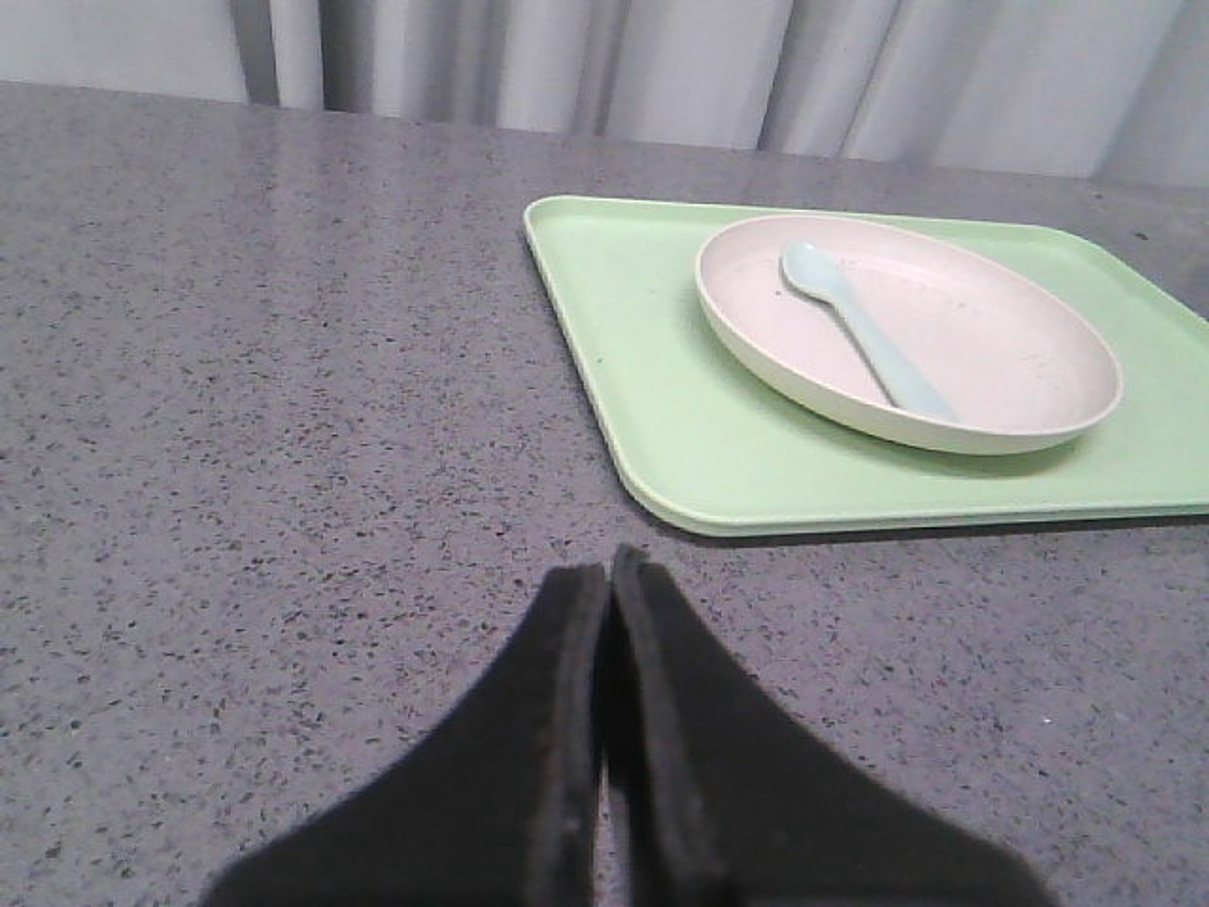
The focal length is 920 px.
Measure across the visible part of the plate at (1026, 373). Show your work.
Real span ≈ 19.2 cm
Edge pixels: (695, 267), (1114, 407)
Apparent span = √((1114 − 695)² + (407 − 267)²) = 442 px
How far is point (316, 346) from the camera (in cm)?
37.9
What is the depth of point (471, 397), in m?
0.37
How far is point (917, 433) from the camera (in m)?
0.36
